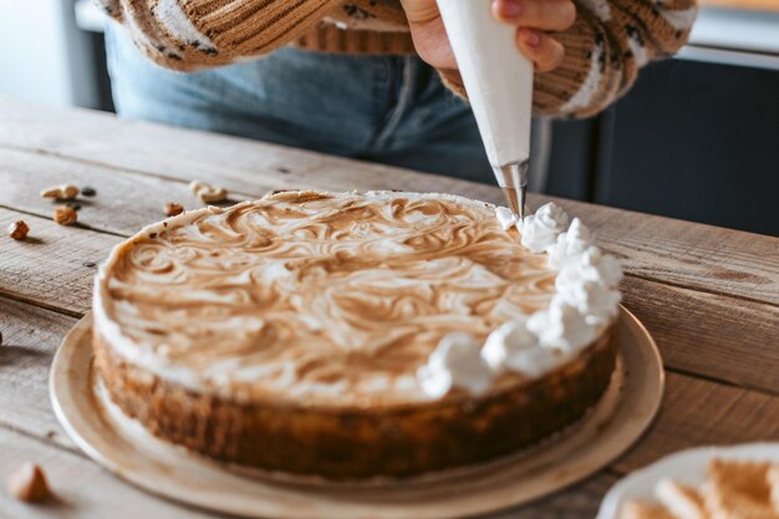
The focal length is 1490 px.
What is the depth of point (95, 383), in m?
0.713
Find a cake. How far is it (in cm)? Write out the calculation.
Pixel: (355, 330)
Opposite edges: (93, 334), (612, 326)
Size in the image = √((612 − 93)² + (334 − 326)²) = 519 px
Physical size ≈ 23.5 cm
Distance from the camera = focal length × physical size ÷ size in the image = 1490 × 23.5 ÷ 519 = 67.5 cm
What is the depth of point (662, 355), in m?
0.752
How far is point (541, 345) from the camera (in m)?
0.654
